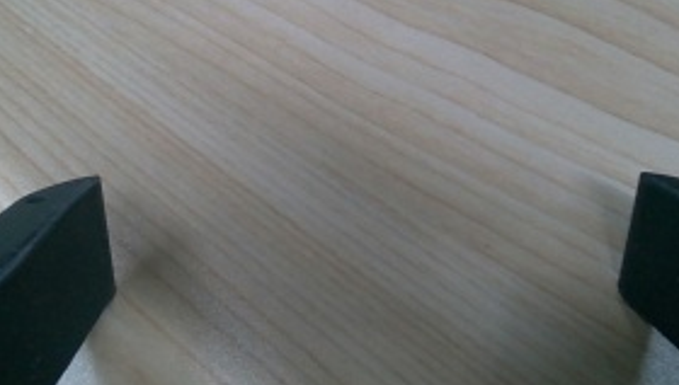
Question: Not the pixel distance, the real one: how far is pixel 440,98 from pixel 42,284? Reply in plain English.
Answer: 97 millimetres or so.

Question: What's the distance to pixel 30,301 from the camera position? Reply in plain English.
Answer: It's about 65 millimetres away.

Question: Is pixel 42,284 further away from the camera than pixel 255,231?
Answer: Nope.

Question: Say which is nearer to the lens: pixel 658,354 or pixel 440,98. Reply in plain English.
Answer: Should be pixel 658,354.

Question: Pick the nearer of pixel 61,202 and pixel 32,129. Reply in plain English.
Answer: It's pixel 61,202.

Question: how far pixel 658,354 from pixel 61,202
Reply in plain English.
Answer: roughly 113 millimetres

